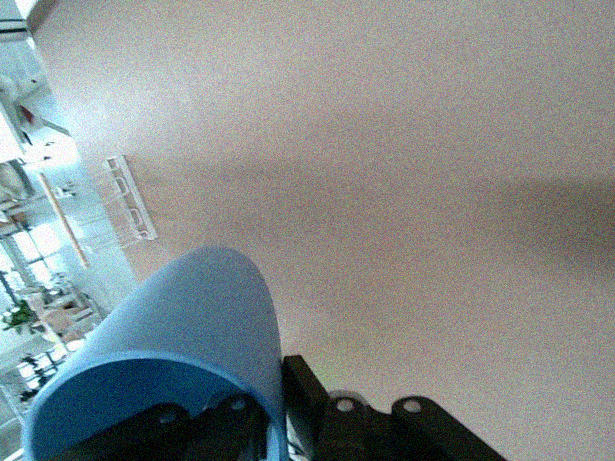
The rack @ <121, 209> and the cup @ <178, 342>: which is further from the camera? The more distant is the rack.
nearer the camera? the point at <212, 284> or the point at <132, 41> That's the point at <212, 284>.
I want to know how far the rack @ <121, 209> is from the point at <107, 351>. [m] Straight line: 1.154 metres.
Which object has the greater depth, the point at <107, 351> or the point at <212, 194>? The point at <212, 194> is further.
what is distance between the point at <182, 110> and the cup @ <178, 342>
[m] About 0.654 metres, straight-line.
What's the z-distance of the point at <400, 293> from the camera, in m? Depth: 0.499 metres.
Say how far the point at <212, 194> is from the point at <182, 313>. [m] Around 0.637 metres, point to point.
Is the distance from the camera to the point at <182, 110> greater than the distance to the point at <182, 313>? yes
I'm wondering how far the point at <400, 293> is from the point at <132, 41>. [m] It's about 0.642 metres.
